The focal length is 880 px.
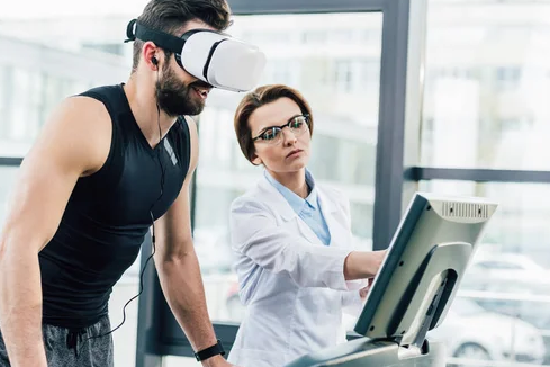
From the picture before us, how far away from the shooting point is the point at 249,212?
2.16m

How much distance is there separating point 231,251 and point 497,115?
1.07m

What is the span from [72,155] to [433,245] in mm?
726

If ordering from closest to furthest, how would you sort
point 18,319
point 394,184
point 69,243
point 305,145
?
1. point 18,319
2. point 69,243
3. point 305,145
4. point 394,184

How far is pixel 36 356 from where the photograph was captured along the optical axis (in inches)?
61.0

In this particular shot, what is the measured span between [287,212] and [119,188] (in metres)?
0.51

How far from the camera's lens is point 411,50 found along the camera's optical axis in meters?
3.03

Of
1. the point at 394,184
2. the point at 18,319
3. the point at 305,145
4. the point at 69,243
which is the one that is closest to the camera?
the point at 18,319

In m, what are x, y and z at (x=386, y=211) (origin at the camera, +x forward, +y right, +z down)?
(3.03, 0.38, 0.09)

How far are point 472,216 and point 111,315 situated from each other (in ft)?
7.43

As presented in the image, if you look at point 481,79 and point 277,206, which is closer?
point 277,206

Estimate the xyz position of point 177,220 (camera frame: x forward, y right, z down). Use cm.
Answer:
(211, -24, 9)

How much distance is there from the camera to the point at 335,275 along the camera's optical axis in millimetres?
1929

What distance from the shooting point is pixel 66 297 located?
194 centimetres

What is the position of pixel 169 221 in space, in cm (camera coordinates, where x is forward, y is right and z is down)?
(212, -25, 9)

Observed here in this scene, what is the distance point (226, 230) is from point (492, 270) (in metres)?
0.97

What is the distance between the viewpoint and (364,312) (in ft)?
4.36

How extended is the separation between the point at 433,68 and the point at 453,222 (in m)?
1.84

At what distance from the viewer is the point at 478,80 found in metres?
3.06

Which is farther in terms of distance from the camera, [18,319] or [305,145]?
[305,145]

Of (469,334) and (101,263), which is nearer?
(101,263)

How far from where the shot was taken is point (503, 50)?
303 centimetres

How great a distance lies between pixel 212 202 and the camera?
130 inches
